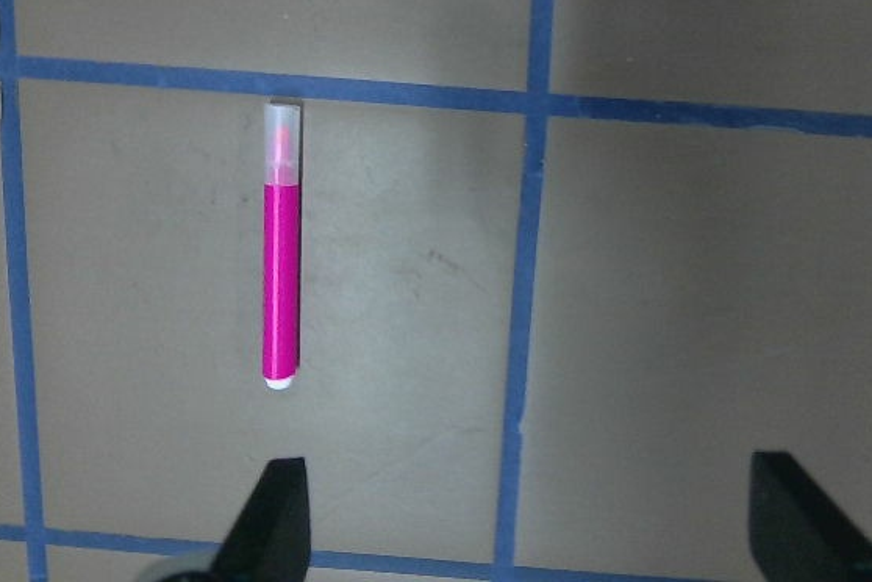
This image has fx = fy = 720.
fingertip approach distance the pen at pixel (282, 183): 6.9 in
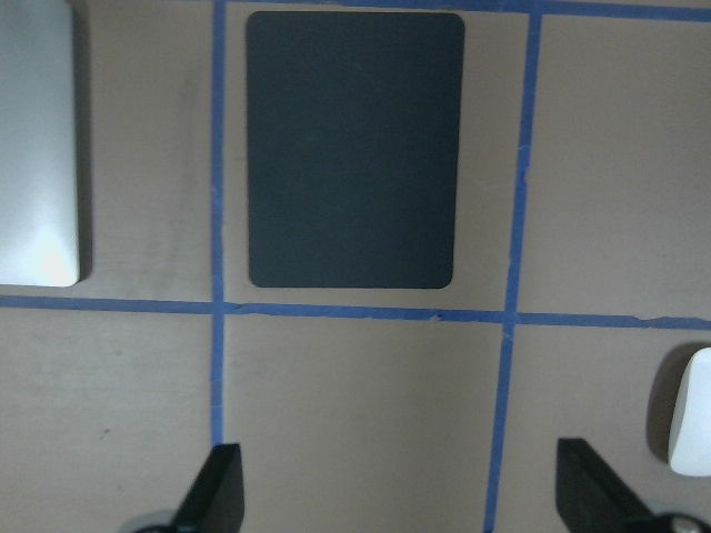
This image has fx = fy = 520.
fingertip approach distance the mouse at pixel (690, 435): 10.2 in
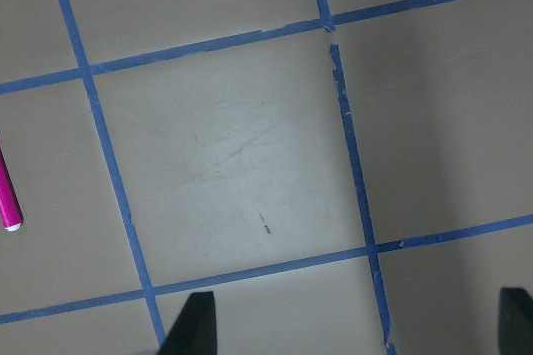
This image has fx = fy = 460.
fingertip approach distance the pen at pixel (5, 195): 11.8 in
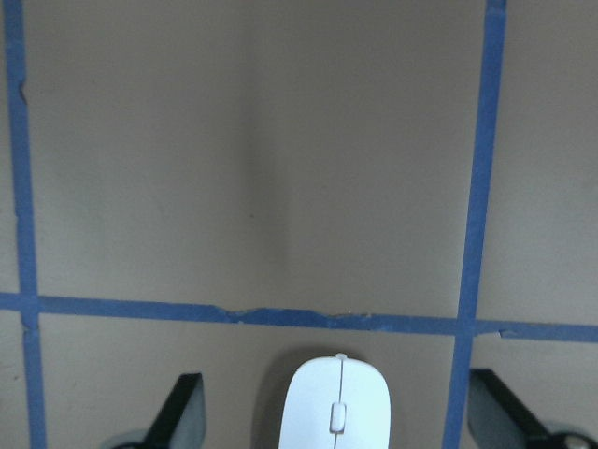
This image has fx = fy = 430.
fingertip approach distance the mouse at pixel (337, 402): 2.3 in
